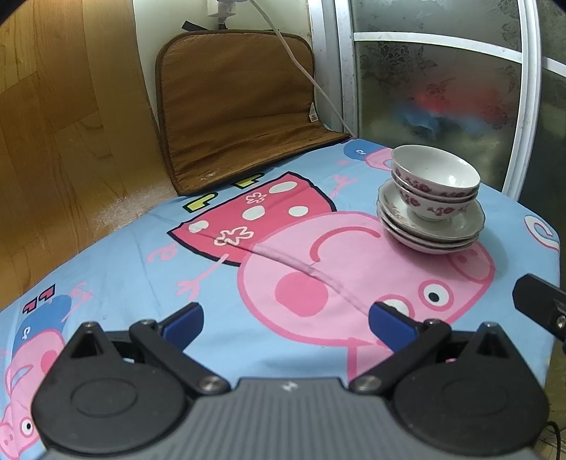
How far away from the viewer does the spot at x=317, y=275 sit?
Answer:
22.5 centimetres.
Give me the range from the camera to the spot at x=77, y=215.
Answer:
33.9 centimetres.
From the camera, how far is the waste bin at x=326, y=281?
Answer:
Not in frame.
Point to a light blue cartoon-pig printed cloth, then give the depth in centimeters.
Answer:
x=149, y=248, 29.4 centimetres
